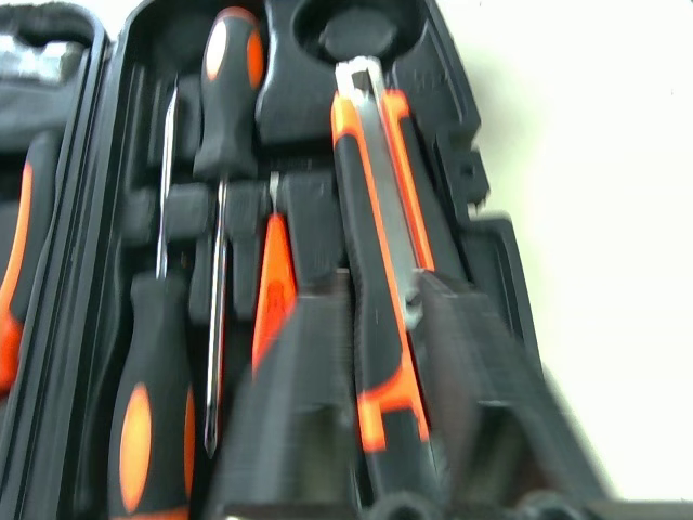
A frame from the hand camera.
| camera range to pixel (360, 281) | 0.117m |
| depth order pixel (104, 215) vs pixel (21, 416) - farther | Pixel (104, 215) |
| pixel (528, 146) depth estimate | 0.182m |
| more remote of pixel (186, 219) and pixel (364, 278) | Pixel (186, 219) |
